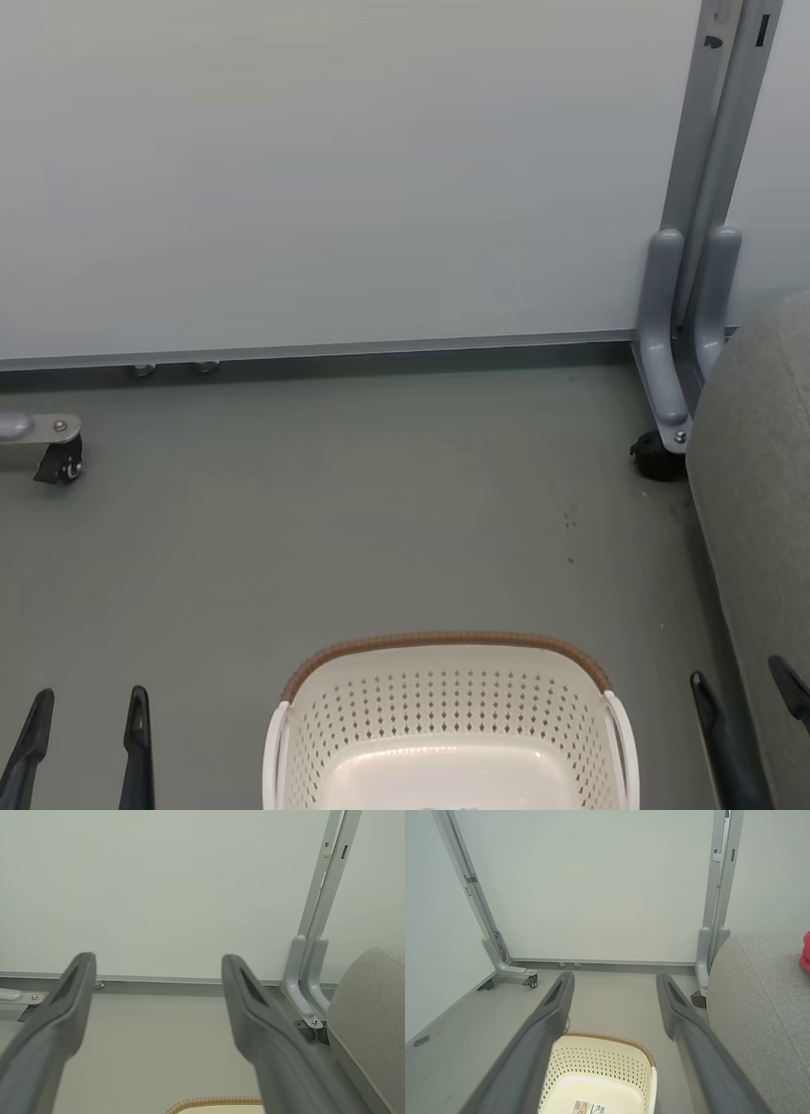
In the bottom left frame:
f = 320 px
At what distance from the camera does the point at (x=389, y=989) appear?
Depth: 653 millimetres.

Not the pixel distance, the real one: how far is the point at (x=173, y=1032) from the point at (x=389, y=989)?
Somewhere around 499 millimetres.

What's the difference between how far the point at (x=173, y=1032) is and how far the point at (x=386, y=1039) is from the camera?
The point at (x=173, y=1032) is farther by 235 millimetres.

